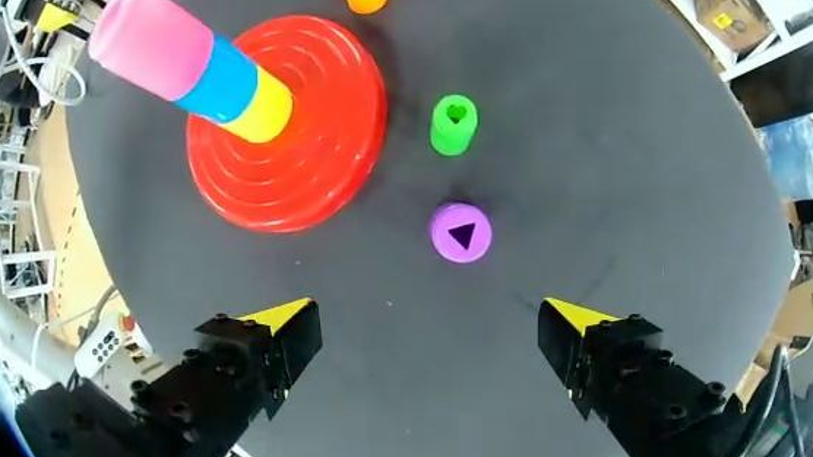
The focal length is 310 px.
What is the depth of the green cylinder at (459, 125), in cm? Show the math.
Actual size: about 2.5 cm
Edges: (432, 125), (477, 125)
Size in pixels = 477 - 432 = 45 px
Distance = focal length * actual size / size in pixels = 310 * 2.5 / 45 = 17.2 cm
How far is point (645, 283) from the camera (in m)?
0.22
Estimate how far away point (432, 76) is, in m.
0.22
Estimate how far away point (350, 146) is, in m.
0.19
